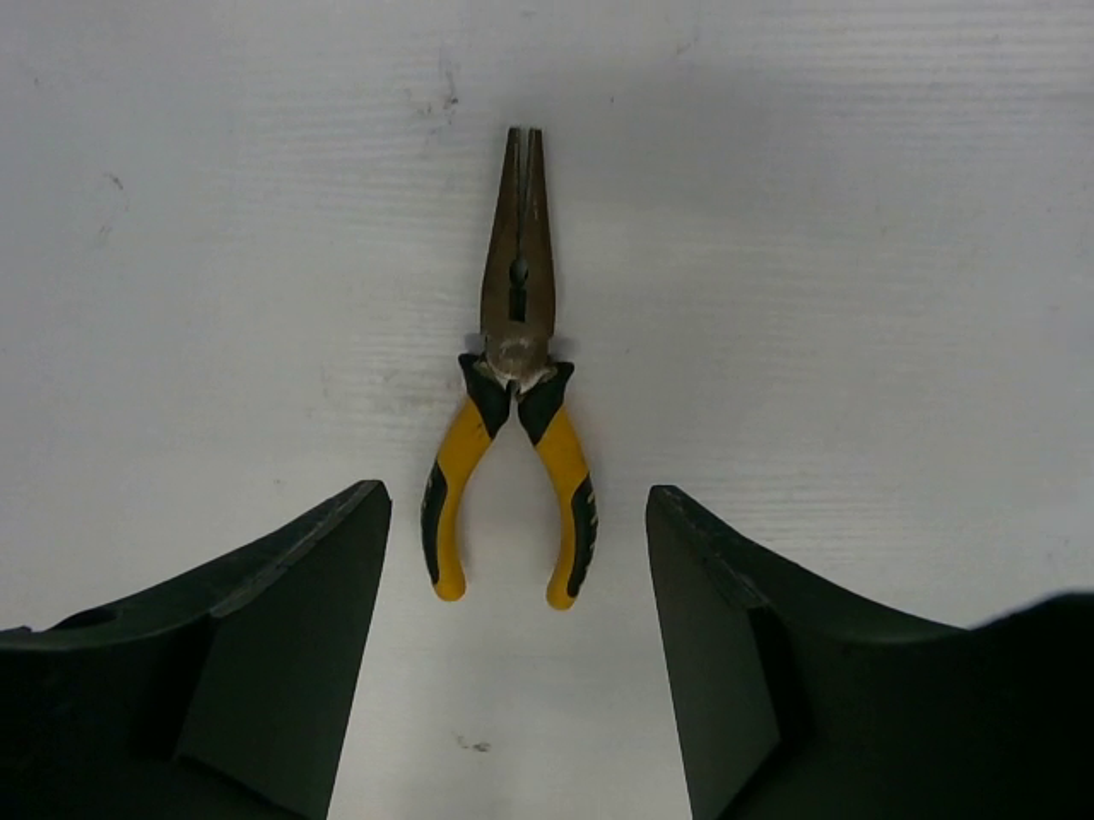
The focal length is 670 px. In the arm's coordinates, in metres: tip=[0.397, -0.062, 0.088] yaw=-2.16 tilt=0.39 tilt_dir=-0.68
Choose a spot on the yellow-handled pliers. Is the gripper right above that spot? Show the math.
Yellow-handled pliers: at (515, 366)
Where the gripper would land: (515, 386)
Offset right in the image: about -0.001 m
Offset up in the image: about 0.007 m
Image right, in the arm's axes = (cos(yaw), sin(yaw)) = (cos(-2.16), sin(-2.16)) = (-0.556, -0.831)
Image up, in the arm's axes = (-sin(yaw), cos(yaw)) = (0.831, -0.556)
Move = offset right * image right + offset up * image up = -0.001 * (-0.556, -0.831) + 0.007 * (0.831, -0.556) = (0.006, -0.003) m
Target = tip + move = (0.397, -0.062) + (0.006, -0.003) = (0.403, -0.065) m
Length of the move = sqrt(0.006^2 + (-0.003)^2) = 0.007 m
Lined up (within 0.02 m)? 0.007 < 0.02, so yes
